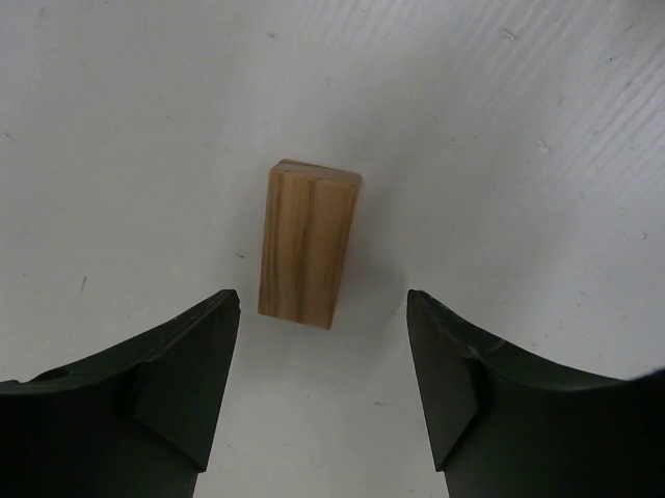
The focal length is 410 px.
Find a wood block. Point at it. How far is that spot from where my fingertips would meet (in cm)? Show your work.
Where the fingertips would meet: at (319, 299), depth: about 14.9 cm
Wood block: at (309, 244), depth: about 14.2 cm
Forward = object depth - fingertip depth = 14.2 - 14.9 = -0.7 cm
Right of the fingertips: about -0.3 cm
Down from the fingertips: about -2.0 cm
Distance = sqrt(forward^2 + right^2 + down^2) = sqrt((-0.7)^2 + (-0.3)^2 + (-2.0)^2) = 2.1 cm
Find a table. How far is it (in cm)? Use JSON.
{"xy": [540, 156], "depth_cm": 12.7}
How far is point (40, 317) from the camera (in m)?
0.200
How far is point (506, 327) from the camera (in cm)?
15.7
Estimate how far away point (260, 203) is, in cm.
15.2
